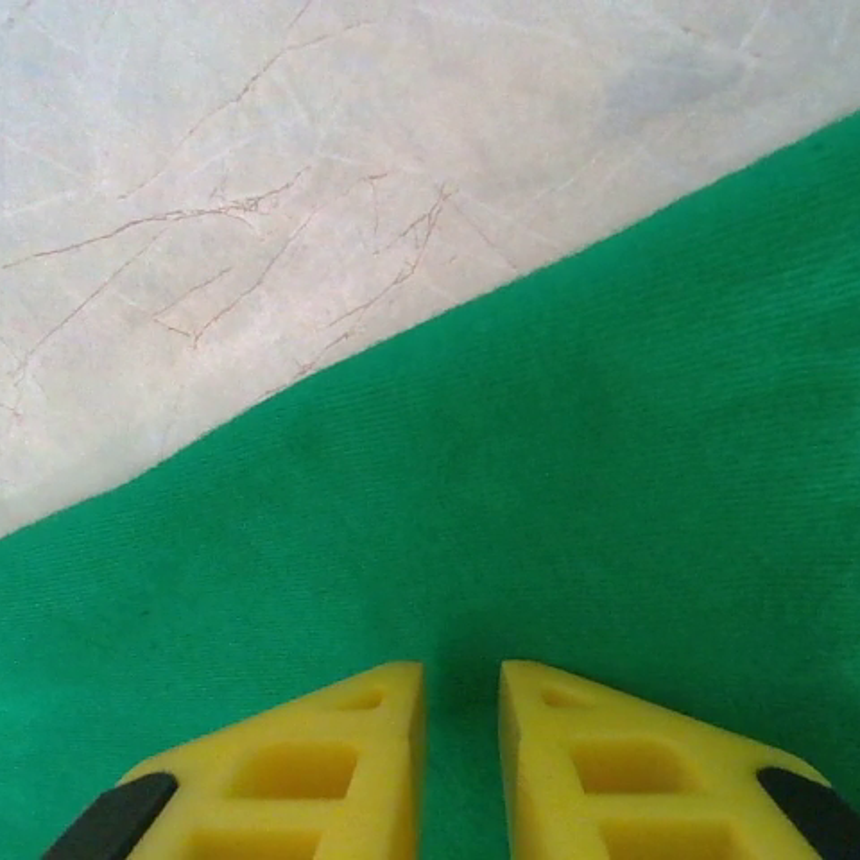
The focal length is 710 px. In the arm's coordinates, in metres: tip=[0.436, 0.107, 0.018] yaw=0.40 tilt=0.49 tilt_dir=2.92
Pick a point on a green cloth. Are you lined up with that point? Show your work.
Green cloth: at (706, 470)
Spot straight below the gripper: (467, 690)
Gap right in the picture ~ 0.029 m
Gap up in the picture ~ 0.033 m
Picture right, in the arm's axes = (cos(yaw), sin(yaw)) = (cos(0.40), sin(0.40)) = (0.921, 0.389)
Picture up, in the arm's axes = (-sin(yaw), cos(yaw)) = (-0.389, 0.921)
Move = gap right * picture right + gap up * picture up = 0.029 * (0.921, 0.389) + 0.033 * (-0.389, 0.921) = (0.014, 0.042) m
Target = tip + move = (0.436, 0.107) + (0.014, 0.042) = (0.450, 0.149) m
Distance to move = sqrt(0.014**2 + 0.042**2) = 0.044 m
Lined up (within 0.02 m)? 0.044 >= 0.02, so no
